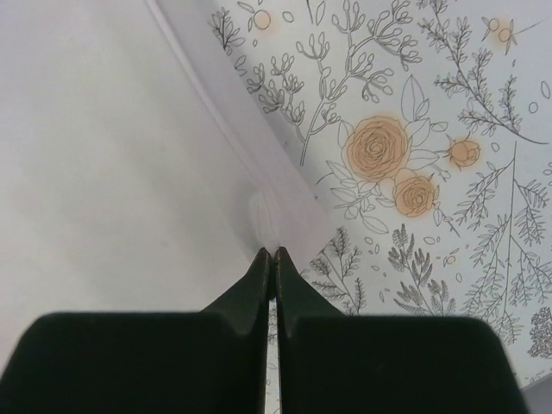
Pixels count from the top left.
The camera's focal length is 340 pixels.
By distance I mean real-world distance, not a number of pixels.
**Tell me how far it is between the spot at x=362, y=182 and the spot at x=94, y=124.**
roughly 0.158 m

**For my depth test, please say which of the spot at x=410, y=226 and the spot at x=147, y=82 is the farther object.**
the spot at x=410, y=226

**What's the camera's distance to the spot at x=94, y=124?**
roughly 0.185 m

**What's the distance from my viewpoint to the spot at x=70, y=168?**
roughly 0.192 m

**Let me know the depth of the spot at x=289, y=119.**
roughly 0.194 m

